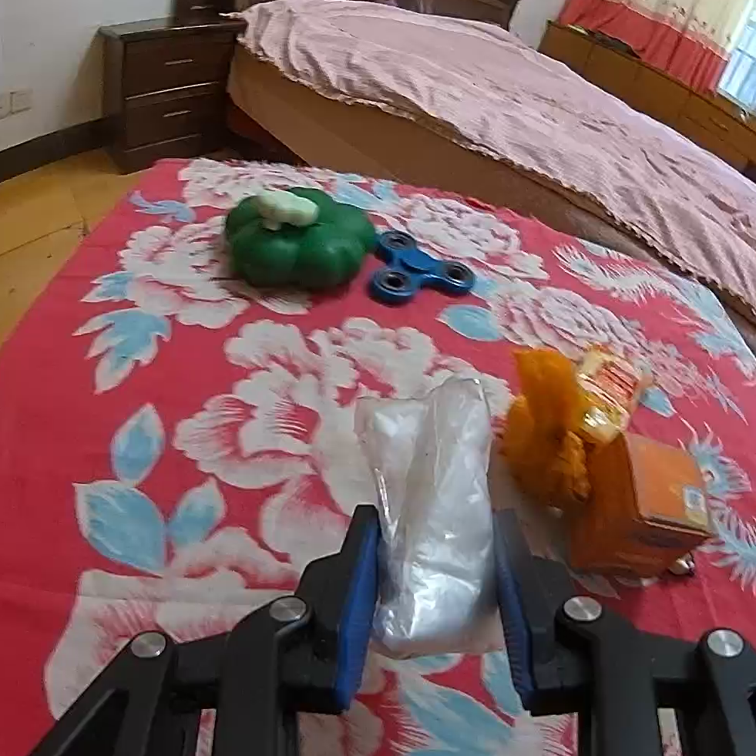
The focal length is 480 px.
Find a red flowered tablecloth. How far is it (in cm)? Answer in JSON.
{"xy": [263, 367], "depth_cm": 21.5}
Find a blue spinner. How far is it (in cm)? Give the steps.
Position in the image: (421, 275)
Endpoints: (383, 265), (475, 282)
Apparent size = sqrt((475 - 383)^2 + (282 - 265)^2) = 94 px
Actual size ≈ 6.0 cm
Depth = focal length * actual size / apparent size = 480 * 6.0 / 94 = 30.6 cm
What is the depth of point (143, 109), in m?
1.083
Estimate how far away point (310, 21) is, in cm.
113.8
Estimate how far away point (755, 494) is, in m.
0.263
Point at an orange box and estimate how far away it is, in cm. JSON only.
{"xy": [645, 514], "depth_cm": 15.8}
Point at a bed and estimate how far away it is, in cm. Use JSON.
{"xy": [525, 113], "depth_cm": 92.7}
